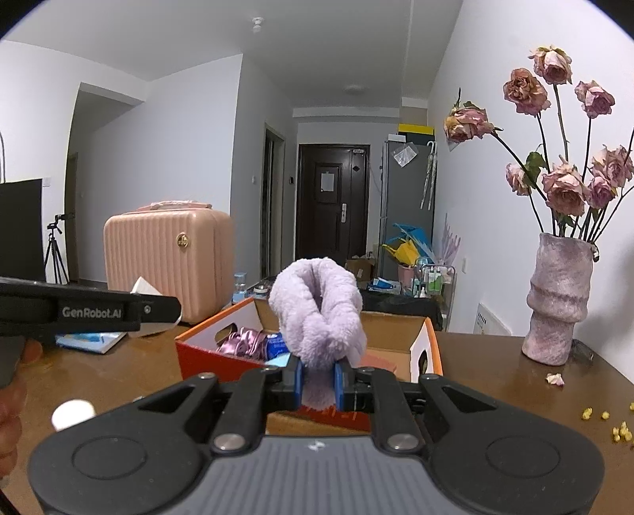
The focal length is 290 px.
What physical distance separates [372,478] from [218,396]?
0.185 ft

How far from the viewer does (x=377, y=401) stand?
0.08 m

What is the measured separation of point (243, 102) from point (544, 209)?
2951 mm

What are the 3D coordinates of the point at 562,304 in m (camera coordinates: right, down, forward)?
(0.434, 0.032, 0.388)

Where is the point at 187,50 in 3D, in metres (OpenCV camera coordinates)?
(-1.333, -2.421, 2.067)

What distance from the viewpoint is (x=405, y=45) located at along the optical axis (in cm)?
203.6

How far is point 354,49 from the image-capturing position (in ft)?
7.43

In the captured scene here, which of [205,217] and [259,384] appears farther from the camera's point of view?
[205,217]

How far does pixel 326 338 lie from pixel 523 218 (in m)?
1.19

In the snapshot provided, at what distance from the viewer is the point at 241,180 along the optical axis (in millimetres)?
2936

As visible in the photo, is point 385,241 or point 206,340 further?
point 385,241

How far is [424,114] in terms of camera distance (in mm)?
3094

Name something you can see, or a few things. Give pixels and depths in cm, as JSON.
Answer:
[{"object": "lilac plush headband", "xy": [317, 312], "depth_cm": 13.6}, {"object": "wooden table", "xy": [495, 368], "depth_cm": 43.7}]

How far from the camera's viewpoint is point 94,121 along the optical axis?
9.216 ft

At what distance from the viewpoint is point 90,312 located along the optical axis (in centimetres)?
9.8

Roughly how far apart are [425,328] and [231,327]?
32.7cm

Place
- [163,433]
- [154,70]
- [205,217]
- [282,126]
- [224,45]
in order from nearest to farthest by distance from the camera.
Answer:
[163,433], [205,217], [224,45], [154,70], [282,126]

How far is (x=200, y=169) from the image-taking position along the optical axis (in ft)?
8.89
